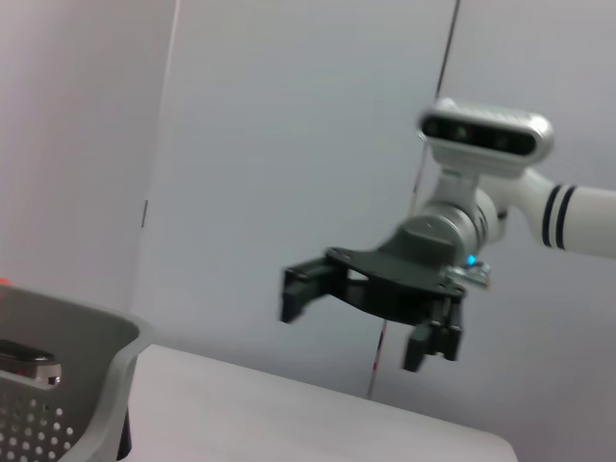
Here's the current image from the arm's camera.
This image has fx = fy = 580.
In three-dimensional space, how far apart are the spot at (x=495, y=384) and the spot at (x=531, y=387)?
a) 5.2 cm
b) 3.5 cm

a) 5.2 cm

Checking: how far is the spot at (x=379, y=135) from my camera right now?
a) 147.5 cm
b) 50.3 cm
c) 86.1 cm

c) 86.1 cm

Depth of the spot at (x=341, y=15) from the viewer?
a) 40.3 cm
b) 179.0 cm
c) 84.9 cm
d) 377.2 cm

c) 84.9 cm

How far is the spot at (x=381, y=80) from me, looking through this camera?
a) 85.3 cm
b) 181.3 cm
c) 40.1 cm

a) 85.3 cm

If I'm looking through this camera, how far away is the spot at (x=495, y=384)?
a) 23.7 cm
b) 56.7 cm
c) 87.7 cm
d) 36.7 cm

c) 87.7 cm

